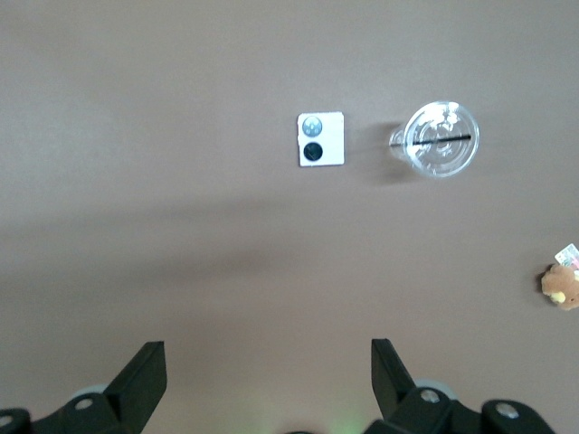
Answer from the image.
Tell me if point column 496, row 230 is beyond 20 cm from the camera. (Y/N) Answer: Y
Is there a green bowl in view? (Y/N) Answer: N
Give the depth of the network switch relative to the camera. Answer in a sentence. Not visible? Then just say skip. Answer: skip
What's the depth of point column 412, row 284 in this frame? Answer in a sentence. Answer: The estimated depth of point column 412, row 284 from the camera is 63.8 cm.
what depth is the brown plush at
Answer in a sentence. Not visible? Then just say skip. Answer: Relative to the camera, the brown plush sits at a depth of 60.8 cm.
